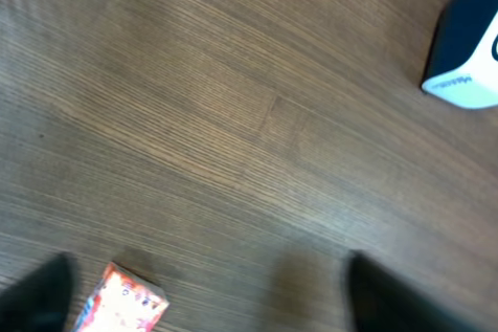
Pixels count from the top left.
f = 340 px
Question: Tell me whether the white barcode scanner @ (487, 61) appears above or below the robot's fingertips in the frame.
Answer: above

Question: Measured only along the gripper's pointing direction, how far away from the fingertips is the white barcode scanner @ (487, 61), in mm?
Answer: 243

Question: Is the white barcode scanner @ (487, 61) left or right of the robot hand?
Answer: right

